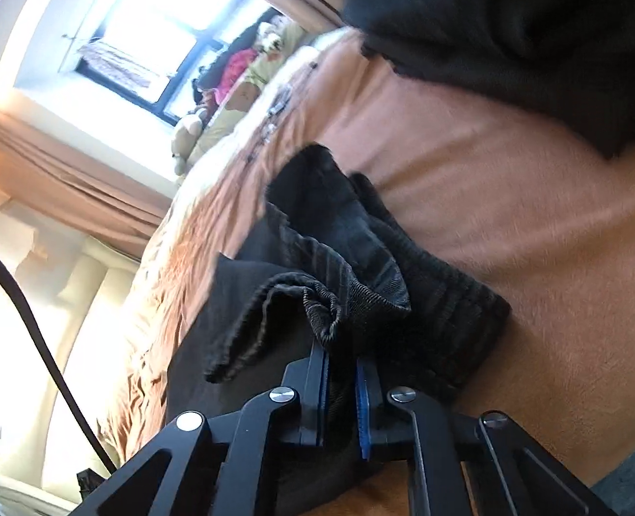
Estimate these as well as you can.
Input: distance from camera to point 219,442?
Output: 6.8 cm
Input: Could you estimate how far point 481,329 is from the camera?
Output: 12.1 cm
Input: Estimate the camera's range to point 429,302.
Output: 13.6 cm
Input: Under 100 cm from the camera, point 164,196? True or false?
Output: False
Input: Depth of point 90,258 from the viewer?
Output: 153.5 cm
